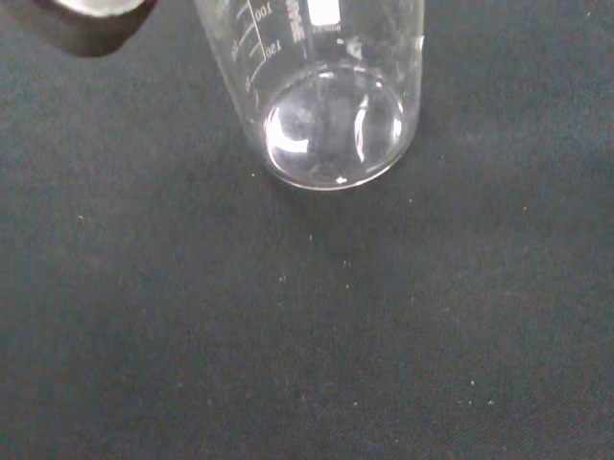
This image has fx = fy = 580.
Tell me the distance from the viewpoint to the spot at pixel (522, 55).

9.1 inches

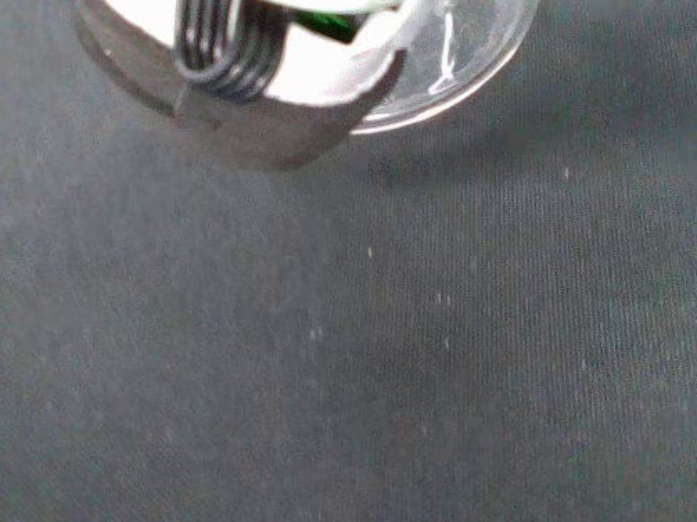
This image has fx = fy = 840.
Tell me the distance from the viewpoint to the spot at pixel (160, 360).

5.8 inches

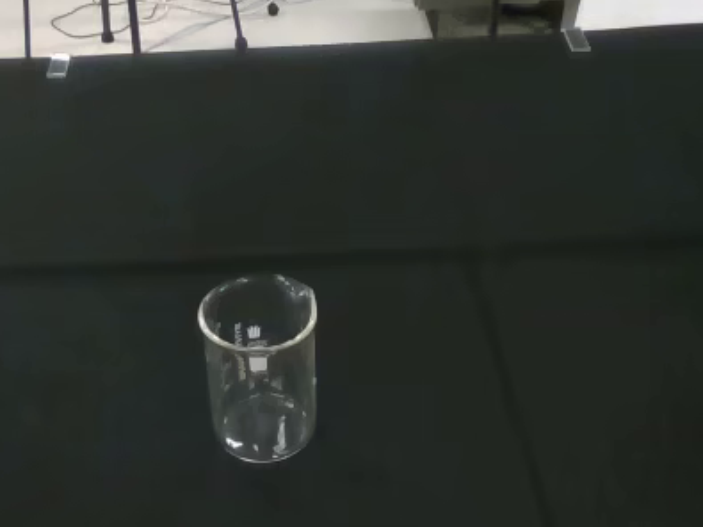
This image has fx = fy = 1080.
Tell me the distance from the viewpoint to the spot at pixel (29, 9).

106.8 inches

